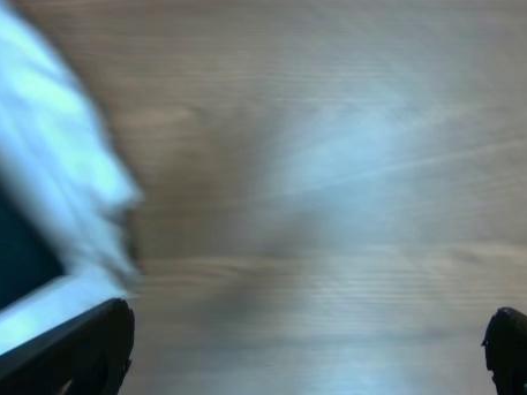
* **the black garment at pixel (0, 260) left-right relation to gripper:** left
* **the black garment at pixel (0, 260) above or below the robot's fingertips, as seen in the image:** above
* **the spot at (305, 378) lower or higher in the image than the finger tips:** lower
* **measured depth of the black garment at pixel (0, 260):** 21 centimeters
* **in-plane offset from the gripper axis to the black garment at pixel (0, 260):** 17 centimeters left and 5 centimeters down
